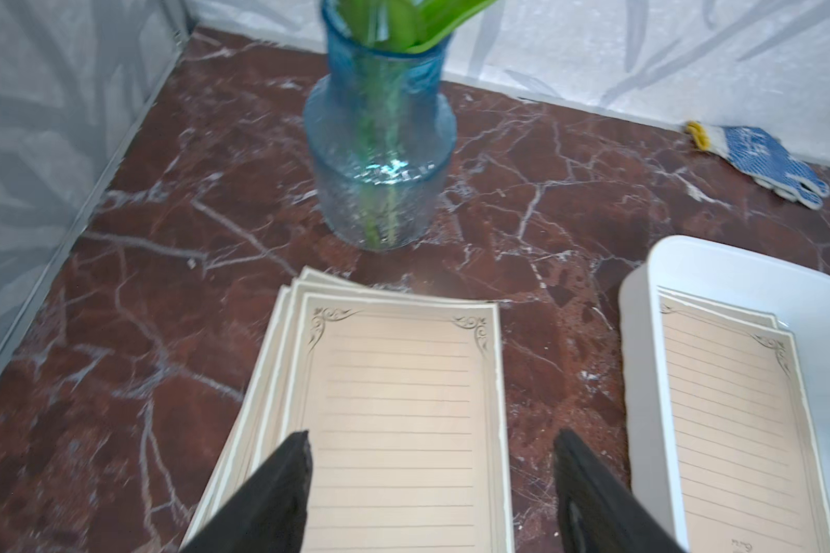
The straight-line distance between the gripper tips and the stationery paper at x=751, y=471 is 0.40 m.
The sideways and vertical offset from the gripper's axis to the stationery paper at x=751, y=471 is 0.30 m right and 0.23 m down.
